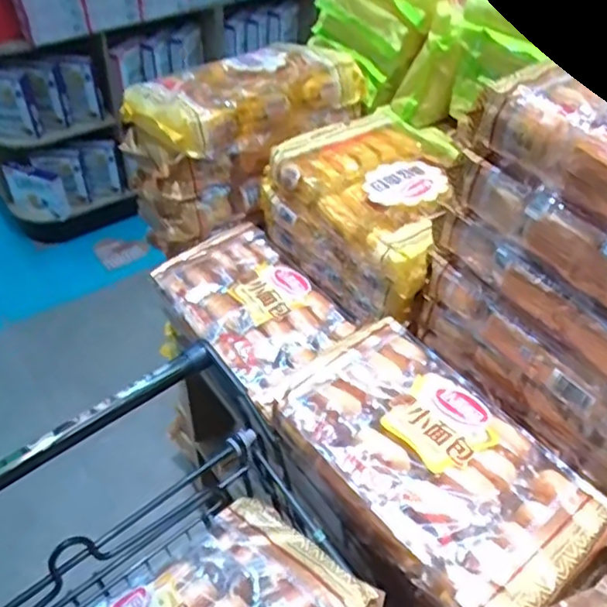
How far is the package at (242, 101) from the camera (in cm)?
91.6
